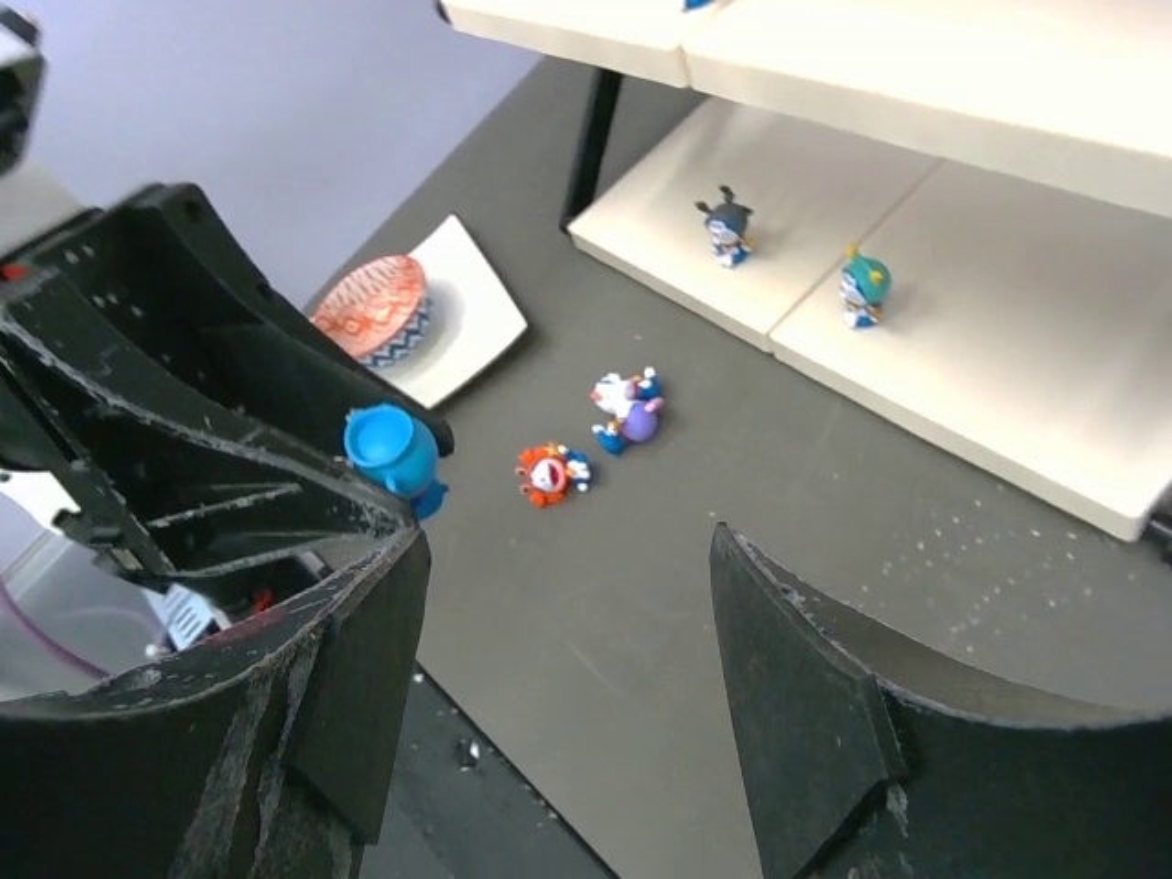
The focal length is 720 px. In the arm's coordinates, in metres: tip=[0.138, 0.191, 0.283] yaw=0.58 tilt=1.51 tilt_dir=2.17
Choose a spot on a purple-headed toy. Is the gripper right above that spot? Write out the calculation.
Purple-headed toy: at (629, 407)
Where the gripper would land: (790, 788)
Error right in the picture ≈ -0.062 m
Error up in the picture ≈ 0.239 m
Picture right, in the arm's axes = (cos(yaw), sin(yaw)) = (cos(0.58), sin(0.58)) = (0.836, 0.548)
Picture up, in the arm's axes = (-sin(yaw), cos(yaw)) = (-0.548, 0.836)
Move = error right × picture right + error up × picture up = -0.062 × (0.836, 0.548) + 0.239 × (-0.548, 0.836) = (-0.183, 0.166) m
New position = tip + move = (0.138, 0.191) + (-0.183, 0.166) = (-0.045, 0.357) m
Distance to move = √((-0.183)² + 0.166²) = 0.247 m
Lined up (within 0.02 m)? 0.247 ≥ 0.02, so no
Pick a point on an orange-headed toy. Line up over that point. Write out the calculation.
Orange-headed toy: at (550, 473)
Where the gripper would land: (790, 788)
Error right in the picture ≈ -0.123 m
Error up in the picture ≈ 0.204 m
Picture right, in the arm's axes = (cos(yaw), sin(yaw)) = (cos(0.58), sin(0.58)) = (0.836, 0.548)
Picture up, in the arm's axes = (-sin(yaw), cos(yaw)) = (-0.548, 0.836)
Move = error right × picture right + error up × picture up = -0.123 × (0.836, 0.548) + 0.204 × (-0.548, 0.836) = (-0.215, 0.103) m
New position = tip + move = (0.138, 0.191) + (-0.215, 0.103) = (-0.077, 0.294) m
Distance to move = √((-0.215)² + 0.103²) = 0.238 m
Lined up already (within 0.02 m)? 0.238 ≥ 0.02, so no
